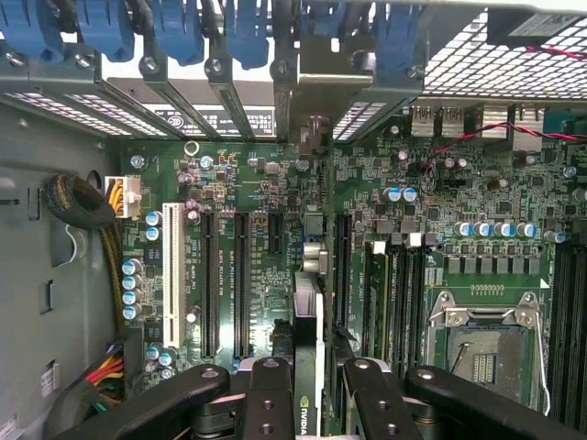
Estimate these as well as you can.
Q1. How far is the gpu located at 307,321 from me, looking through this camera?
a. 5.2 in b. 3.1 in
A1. a.

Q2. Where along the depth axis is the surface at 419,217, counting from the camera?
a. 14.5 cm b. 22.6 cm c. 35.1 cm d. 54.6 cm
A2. b.

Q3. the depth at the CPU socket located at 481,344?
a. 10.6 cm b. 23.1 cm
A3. b.

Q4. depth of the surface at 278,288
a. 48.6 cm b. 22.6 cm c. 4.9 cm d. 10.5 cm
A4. b.

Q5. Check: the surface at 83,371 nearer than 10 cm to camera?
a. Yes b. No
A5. b.

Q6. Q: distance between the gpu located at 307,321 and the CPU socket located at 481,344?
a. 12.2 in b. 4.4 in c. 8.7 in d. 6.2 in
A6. d.

